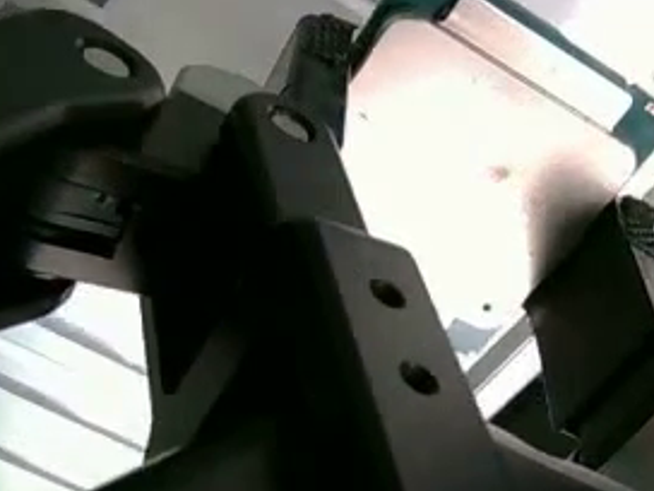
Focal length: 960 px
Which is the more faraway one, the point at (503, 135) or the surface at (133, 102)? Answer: Farther: the point at (503, 135)
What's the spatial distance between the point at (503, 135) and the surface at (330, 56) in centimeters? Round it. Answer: The distance is about 3 centimeters.
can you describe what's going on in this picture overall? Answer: it's a close-up from a wrist or gripper camera, with dark mechanical parts with round holes filling much of the view. behind them is a bright, washed-out panel with rounded corners and a teal edge, with a few small spots and a shadow on it. there's also a pale striped or slatted surface at the lower left.
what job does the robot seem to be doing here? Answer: hard to tell, maybe handling the bright panel
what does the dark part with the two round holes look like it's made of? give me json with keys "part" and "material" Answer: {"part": "dark part with two round holes", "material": "black plastic or dark-coated metal"}
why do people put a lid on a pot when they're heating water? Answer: the lid keeps heat and steam in, so the water boils faster.
